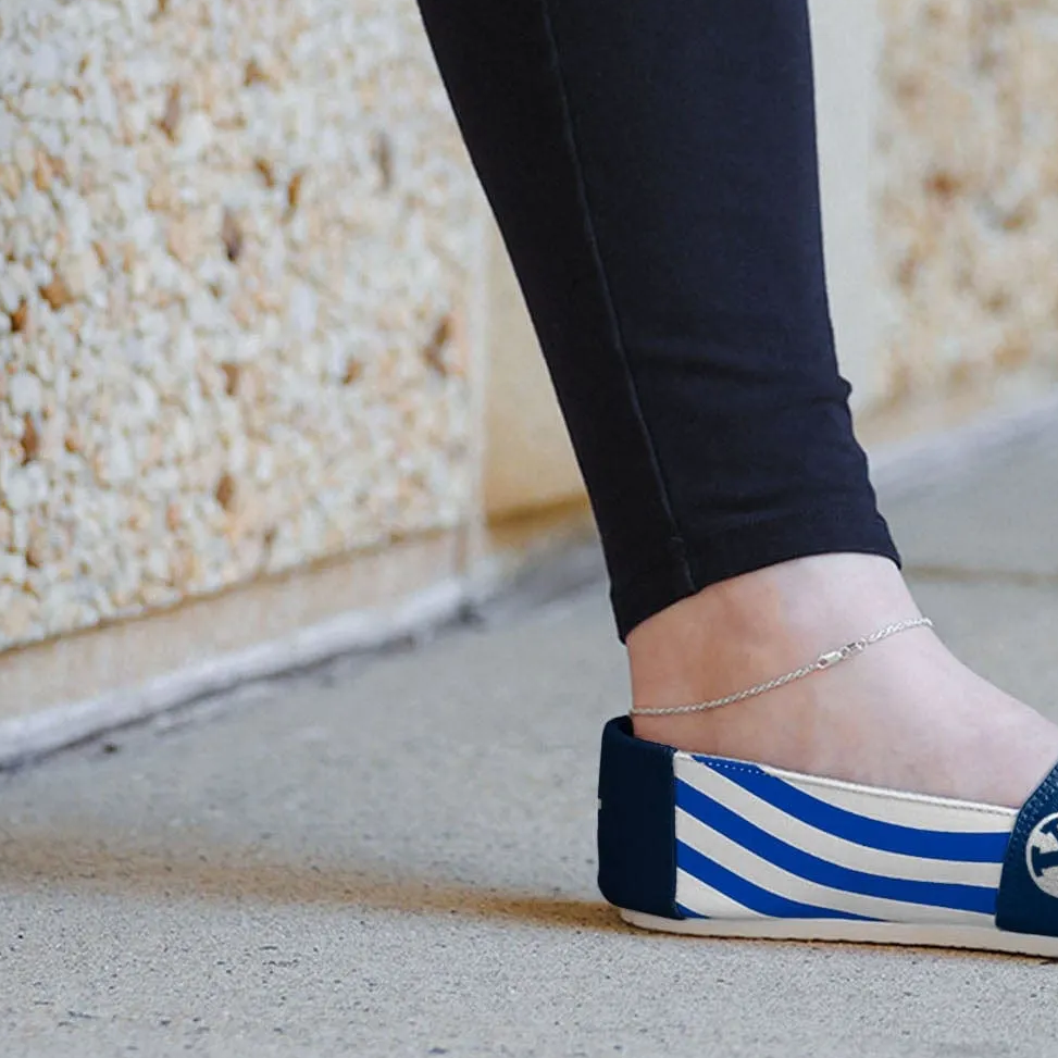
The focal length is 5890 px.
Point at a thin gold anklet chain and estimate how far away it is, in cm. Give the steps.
Position in the image: (788, 672)
Opposite edges: (631, 716), (928, 623)
Apparent size = √((928 - 631)² + (716 - 623)²) = 311 px
Physical size ≈ 9.0 cm
Distance = focal length × physical size / apparent size = 5890 × 9.0 / 311 = 170.5 cm
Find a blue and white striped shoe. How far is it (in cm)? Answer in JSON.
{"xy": [1017, 868], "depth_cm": 168.1}
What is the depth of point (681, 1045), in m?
1.59
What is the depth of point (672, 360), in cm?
168.3
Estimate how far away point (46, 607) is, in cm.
195.3
